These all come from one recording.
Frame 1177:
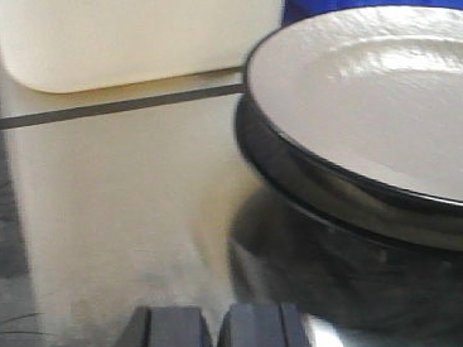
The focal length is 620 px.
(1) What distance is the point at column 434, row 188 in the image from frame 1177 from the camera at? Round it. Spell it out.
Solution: ten inches
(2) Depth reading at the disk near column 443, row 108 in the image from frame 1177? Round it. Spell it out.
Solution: fourteen inches
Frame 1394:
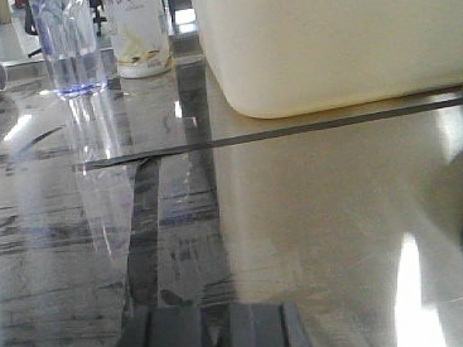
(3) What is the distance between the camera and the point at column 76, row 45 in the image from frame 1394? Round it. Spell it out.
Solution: twenty-six inches
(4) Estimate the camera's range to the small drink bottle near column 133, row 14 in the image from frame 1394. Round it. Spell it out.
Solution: twenty-seven inches
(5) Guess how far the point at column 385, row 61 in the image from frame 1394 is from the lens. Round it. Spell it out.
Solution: nineteen inches
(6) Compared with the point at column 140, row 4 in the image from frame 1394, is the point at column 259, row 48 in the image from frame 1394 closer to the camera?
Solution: yes
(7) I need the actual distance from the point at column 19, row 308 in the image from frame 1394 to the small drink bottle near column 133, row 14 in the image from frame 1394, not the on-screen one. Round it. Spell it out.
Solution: eighteen inches
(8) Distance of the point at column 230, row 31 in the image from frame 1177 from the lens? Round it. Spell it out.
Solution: nineteen inches
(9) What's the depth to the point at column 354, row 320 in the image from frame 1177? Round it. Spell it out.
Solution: twelve inches
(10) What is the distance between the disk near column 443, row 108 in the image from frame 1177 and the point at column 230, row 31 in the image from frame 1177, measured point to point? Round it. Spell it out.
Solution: seven inches
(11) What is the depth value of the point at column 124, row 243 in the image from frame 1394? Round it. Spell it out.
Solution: thirteen inches
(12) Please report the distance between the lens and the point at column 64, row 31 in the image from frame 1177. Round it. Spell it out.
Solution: seventeen inches
